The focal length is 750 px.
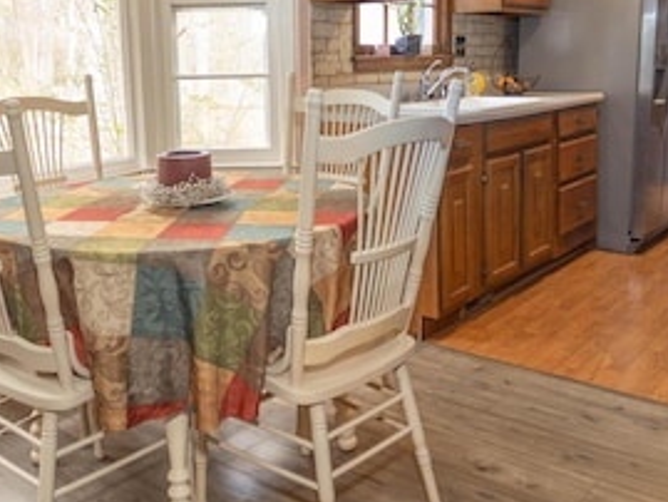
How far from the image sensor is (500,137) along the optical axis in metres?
3.41

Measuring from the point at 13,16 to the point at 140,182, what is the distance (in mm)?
1035

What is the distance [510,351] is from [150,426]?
144 cm

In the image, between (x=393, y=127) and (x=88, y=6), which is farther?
(x=88, y=6)

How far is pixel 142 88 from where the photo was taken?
3.10 meters

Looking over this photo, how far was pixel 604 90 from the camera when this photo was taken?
4422 millimetres

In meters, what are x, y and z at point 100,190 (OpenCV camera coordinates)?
(-0.70, -0.19, 2.17)

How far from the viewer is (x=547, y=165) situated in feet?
12.7

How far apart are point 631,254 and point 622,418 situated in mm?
2136

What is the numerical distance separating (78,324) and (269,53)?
191 cm

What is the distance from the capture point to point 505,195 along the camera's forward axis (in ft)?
11.6

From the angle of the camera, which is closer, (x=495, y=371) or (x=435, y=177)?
(x=435, y=177)

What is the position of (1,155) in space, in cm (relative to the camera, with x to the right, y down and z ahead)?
(-65, -19, 140)

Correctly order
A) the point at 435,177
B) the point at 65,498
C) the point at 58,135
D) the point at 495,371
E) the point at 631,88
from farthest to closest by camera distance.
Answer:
the point at 631,88 > the point at 495,371 > the point at 58,135 > the point at 65,498 > the point at 435,177

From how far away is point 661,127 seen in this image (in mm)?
4563

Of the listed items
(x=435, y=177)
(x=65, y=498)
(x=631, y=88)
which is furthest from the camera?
(x=631, y=88)

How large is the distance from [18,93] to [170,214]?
129 centimetres

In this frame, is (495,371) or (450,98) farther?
(495,371)

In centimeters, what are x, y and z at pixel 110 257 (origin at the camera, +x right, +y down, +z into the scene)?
(-47, 1, 153)

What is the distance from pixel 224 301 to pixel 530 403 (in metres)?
1.43

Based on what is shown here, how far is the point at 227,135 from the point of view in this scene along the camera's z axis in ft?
10.9

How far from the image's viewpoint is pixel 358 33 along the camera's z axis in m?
3.66

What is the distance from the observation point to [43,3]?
277cm
